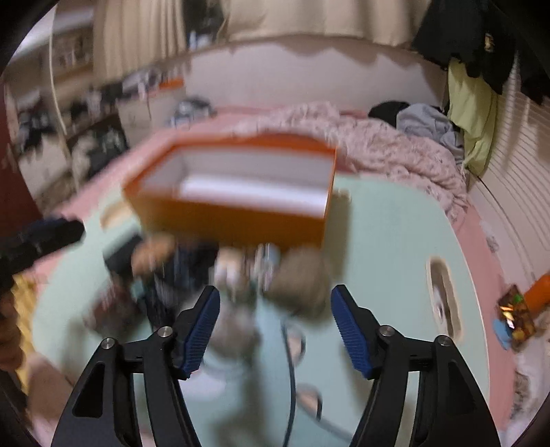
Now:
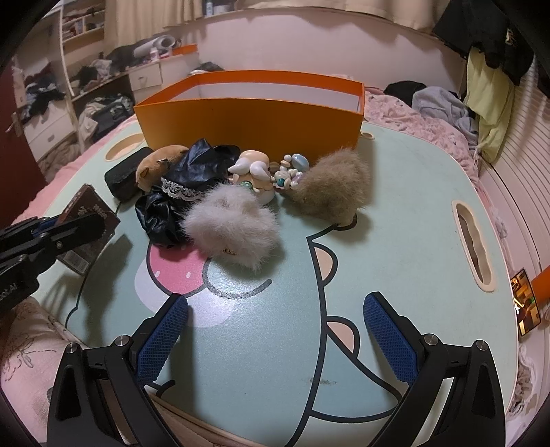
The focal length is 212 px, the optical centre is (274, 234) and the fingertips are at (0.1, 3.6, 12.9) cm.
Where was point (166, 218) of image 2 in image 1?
[162, 316]
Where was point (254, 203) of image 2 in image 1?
[231, 314]
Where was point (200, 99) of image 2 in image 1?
[181, 197]
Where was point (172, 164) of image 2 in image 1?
[161, 265]
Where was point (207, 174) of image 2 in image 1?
[191, 278]
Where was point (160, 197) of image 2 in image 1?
[154, 298]
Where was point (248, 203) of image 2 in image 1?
[226, 316]
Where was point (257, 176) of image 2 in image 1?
[234, 285]
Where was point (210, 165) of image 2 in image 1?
[193, 269]
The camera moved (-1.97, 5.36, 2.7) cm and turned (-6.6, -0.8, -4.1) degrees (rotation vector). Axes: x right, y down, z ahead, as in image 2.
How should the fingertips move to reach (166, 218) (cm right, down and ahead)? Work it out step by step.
Match in image 1: (162, 316)
Lens distortion: too large to triangulate
Depth ~ 12.2 cm
Right of the camera ~ -6.8 cm
Down from the camera ~ -1.0 cm
From the fingertips = (right, down, depth) - fingertips = (-6.8, -1.0, 12.2) - (0.1, 3.6, 12.9) = (-6.9, -4.6, -0.7) cm
Is that point where the fingertips would close? no
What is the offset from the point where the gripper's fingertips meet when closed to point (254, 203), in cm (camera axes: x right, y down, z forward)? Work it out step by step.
Match in image 1: (231, 314)
Lens distortion: too large to triangulate
Depth ~ 11.4 cm
Right of the camera = (x - centre x) * depth / focal length = (254 - 274) * 11.4 / 212 = -1.1 cm
Down from the camera = (y - centre y) * depth / focal length = (203 - 234) * 11.4 / 212 = -1.7 cm
From the fingertips = (right, down, depth) - fingertips = (-1.1, -1.7, 11.4) - (0.1, 3.6, 12.9) = (-1.2, -5.3, -1.5) cm
Is that point where the fingertips would close? no
